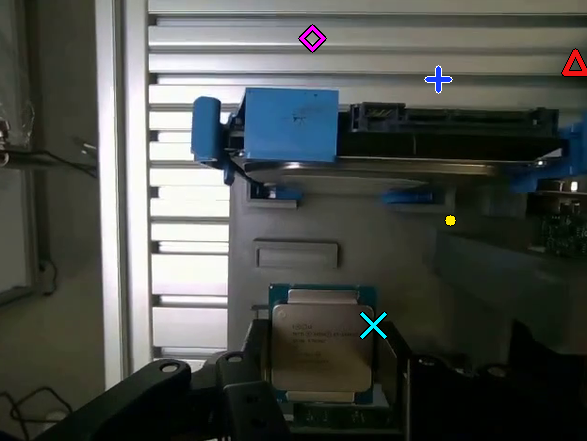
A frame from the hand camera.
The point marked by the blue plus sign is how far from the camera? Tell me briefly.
Roughly 25.8 cm.
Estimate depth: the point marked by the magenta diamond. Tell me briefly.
It's 25.8 cm away.
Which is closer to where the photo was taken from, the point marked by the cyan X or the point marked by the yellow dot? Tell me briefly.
The point marked by the cyan X is nearer the lens.
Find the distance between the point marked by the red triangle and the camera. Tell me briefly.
It's 25.4 cm away.
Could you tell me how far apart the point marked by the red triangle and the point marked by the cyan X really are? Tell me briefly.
Just about 24.6 cm.
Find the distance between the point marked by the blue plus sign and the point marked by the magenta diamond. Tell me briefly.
About 9.2 cm apart.
